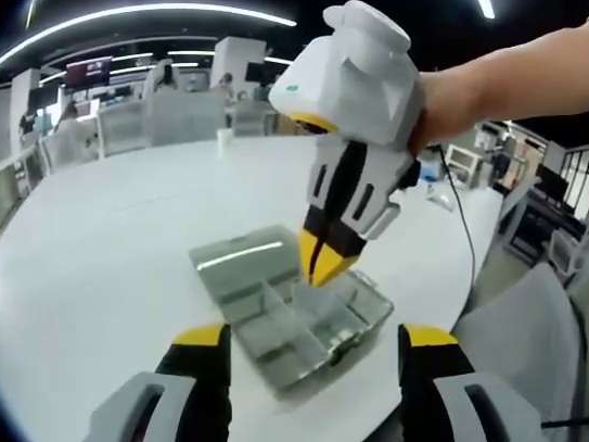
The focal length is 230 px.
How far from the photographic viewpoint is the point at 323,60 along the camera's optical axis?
0.299 ft

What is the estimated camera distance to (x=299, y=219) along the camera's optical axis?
1.556ft

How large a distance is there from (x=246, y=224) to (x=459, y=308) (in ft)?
1.365

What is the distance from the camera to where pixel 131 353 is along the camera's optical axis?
7.11 inches

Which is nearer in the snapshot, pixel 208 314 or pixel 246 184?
pixel 208 314

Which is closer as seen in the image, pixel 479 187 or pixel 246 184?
pixel 246 184

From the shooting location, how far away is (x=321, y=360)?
178 mm

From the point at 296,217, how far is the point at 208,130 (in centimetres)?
102.0

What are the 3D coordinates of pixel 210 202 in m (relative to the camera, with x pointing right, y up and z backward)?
(-0.191, 0.043, -0.500)

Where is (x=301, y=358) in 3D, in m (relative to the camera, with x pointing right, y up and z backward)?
(0.005, -0.148, -0.216)

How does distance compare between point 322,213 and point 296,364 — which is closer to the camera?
point 322,213

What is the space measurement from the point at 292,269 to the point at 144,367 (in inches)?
8.80

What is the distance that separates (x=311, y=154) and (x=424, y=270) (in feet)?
2.431

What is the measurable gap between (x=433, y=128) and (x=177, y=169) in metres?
0.730

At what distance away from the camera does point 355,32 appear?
0.257 ft

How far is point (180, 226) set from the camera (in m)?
0.407

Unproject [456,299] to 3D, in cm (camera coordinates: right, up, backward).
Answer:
(27.5, -13.3, -30.7)

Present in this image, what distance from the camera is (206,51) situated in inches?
152.17

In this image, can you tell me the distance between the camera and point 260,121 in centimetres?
281.1

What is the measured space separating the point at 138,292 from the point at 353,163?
12.38 inches

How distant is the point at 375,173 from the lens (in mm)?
142

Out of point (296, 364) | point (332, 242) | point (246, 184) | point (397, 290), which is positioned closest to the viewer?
point (332, 242)

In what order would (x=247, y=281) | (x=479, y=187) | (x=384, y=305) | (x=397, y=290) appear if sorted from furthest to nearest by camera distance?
1. (x=479, y=187)
2. (x=397, y=290)
3. (x=247, y=281)
4. (x=384, y=305)
